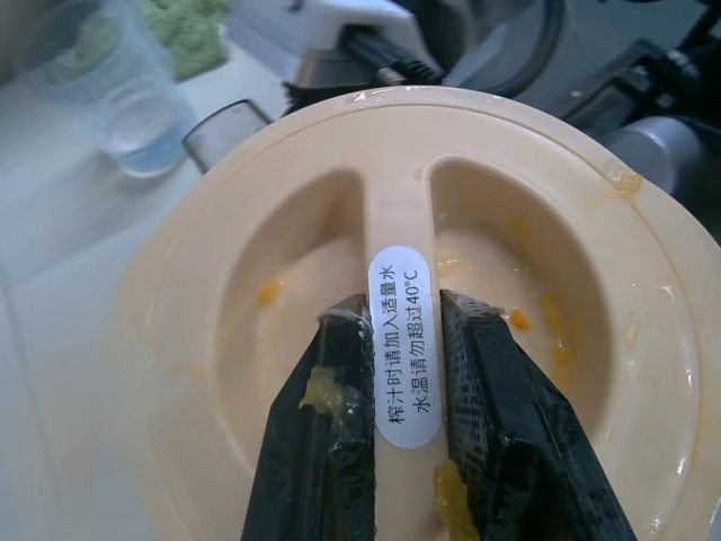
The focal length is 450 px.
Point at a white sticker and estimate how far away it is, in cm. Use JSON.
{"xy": [407, 386], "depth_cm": 8.6}
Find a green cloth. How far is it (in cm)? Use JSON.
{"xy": [184, 25], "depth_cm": 41.7}
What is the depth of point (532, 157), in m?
0.113
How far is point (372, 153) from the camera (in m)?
0.115
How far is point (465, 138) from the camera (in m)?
0.116
